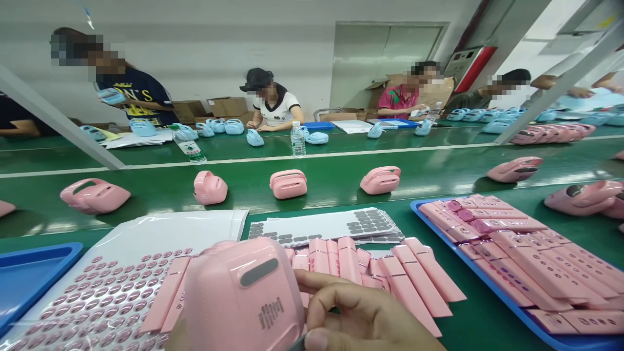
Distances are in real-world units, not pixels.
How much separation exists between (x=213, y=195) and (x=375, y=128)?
3.272 feet

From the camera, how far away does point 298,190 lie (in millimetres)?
470

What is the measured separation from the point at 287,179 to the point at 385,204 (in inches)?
13.36

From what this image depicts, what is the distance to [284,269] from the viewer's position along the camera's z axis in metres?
0.13

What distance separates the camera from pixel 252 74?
0.98 meters

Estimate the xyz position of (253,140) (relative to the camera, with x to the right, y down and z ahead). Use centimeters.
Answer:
(-30.8, -28.9, 87.6)

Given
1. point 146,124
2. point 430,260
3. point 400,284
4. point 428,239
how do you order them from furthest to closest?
1. point 146,124
2. point 428,239
3. point 430,260
4. point 400,284

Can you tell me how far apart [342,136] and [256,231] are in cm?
87.9

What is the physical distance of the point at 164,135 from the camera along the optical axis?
1.08m

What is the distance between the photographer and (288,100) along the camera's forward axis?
3.799 ft

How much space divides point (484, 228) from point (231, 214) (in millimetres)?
590

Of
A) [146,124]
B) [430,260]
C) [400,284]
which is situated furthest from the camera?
[146,124]

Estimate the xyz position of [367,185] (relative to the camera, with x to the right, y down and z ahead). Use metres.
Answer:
(0.195, 0.032, 0.479)

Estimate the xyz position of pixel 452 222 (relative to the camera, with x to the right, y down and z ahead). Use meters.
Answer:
(0.337, 0.135, 0.347)

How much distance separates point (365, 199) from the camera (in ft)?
1.72

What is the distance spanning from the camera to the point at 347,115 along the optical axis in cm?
185.5

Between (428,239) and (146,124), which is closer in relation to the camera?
(428,239)

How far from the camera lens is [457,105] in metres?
1.58

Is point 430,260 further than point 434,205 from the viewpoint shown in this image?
No

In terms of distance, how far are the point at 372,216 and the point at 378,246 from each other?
8.7 cm

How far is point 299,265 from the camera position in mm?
272

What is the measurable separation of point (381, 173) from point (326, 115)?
1.87 meters

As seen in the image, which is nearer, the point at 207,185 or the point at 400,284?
the point at 400,284
